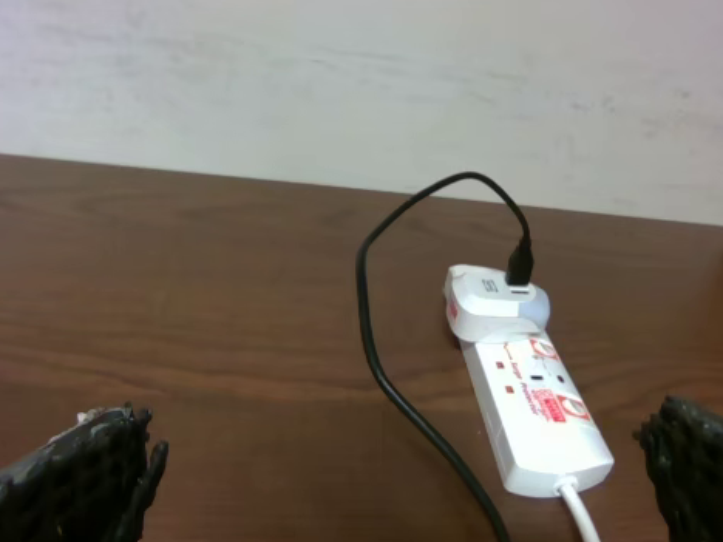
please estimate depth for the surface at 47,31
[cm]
Its depth is about 52.8 centimeters.
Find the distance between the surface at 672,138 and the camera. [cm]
That's 58.4 centimeters.
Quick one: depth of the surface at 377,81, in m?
Roughly 0.551 meters.
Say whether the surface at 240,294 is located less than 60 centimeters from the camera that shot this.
yes
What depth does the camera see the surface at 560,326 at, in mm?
I'd estimate 410 millimeters.
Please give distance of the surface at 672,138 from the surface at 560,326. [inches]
Roughly 13.5 inches in a straight line.
